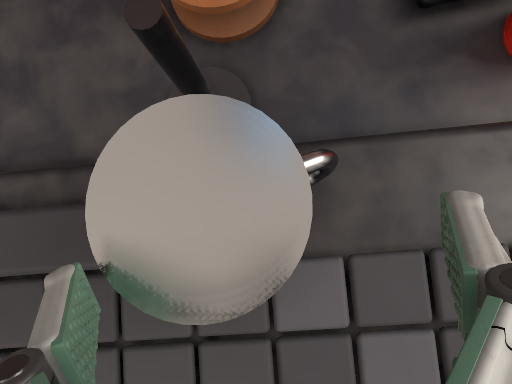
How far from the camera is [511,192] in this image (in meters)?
0.268

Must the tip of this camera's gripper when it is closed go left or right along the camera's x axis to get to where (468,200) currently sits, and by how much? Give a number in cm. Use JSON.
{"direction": "right", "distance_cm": 7.1}

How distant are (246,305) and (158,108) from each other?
0.092 m

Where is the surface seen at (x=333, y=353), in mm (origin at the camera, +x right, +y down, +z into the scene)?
(51, 106, 260)

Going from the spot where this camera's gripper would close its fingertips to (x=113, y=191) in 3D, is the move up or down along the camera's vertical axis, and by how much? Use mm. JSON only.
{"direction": "up", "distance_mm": 25}

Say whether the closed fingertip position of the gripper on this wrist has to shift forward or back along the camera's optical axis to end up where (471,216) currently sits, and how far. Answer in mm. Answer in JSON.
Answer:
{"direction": "back", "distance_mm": 30}

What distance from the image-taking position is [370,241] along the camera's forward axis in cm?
27.4

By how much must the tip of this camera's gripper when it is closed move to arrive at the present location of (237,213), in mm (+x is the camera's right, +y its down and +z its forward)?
(-9, -15, 9)

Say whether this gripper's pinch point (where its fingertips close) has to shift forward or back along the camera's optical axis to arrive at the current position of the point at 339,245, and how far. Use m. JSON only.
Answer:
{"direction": "forward", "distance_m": 0.119}

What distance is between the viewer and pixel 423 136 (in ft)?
0.916

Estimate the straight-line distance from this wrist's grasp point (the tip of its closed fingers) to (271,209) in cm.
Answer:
2.0

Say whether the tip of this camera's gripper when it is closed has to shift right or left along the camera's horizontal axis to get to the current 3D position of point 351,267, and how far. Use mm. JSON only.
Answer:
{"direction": "right", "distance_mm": 62}

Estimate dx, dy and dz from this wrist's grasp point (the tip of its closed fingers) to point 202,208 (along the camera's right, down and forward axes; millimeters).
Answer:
(-24, -17, 11)

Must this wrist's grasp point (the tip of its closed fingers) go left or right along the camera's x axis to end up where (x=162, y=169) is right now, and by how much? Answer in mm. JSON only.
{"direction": "left", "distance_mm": 42}

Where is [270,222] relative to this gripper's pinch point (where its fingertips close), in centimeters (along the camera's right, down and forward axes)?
(0.4, -1.2, 0.7)

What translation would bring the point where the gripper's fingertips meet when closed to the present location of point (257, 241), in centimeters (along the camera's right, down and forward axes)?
(-0.1, -0.4, 0.7)

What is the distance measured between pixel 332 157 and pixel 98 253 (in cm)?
11.7

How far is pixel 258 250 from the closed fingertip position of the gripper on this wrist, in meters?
0.007

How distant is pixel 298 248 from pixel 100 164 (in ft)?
0.306

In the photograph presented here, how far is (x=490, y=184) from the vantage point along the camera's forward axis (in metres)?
0.270
